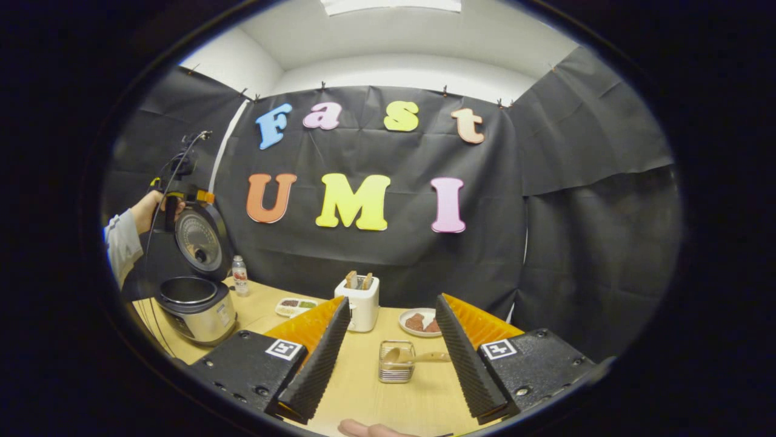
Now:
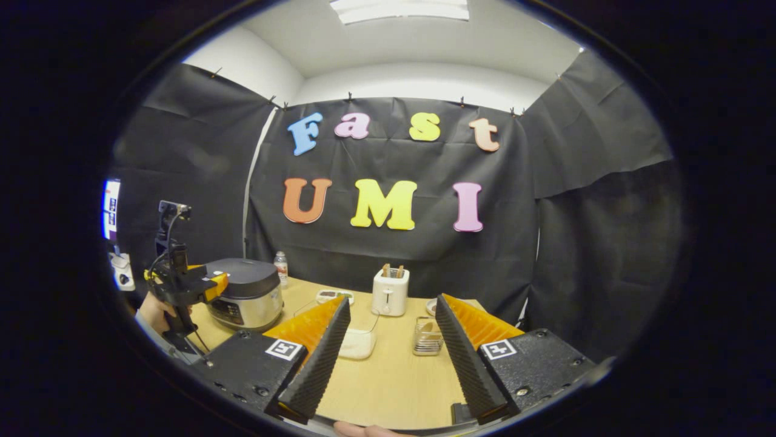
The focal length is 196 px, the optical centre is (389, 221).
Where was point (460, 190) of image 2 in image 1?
[439, 186]
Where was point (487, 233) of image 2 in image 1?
[469, 234]
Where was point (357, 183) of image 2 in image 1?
[324, 178]
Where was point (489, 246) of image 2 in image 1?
[471, 249]
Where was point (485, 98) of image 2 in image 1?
[471, 88]
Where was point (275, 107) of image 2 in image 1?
[246, 99]
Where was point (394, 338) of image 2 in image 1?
[358, 361]
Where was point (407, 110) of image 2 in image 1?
[383, 99]
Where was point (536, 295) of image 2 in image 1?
[523, 302]
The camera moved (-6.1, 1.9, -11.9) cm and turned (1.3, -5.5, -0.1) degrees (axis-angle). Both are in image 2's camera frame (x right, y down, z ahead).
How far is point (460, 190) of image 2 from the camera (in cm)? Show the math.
In image 1: (439, 186)
Lens distortion: small
Without the rotation = (439, 186) rotated by (-1.3, 5.5, 0.1) degrees = (459, 190)
Disparity in x = 459 - 460 = -1 px, too small to triangulate
Estimated depth: about 104.3 cm
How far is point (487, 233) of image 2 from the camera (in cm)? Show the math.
In image 1: (469, 234)
Lens distortion: too large to triangulate
Estimated depth: about 100.6 cm
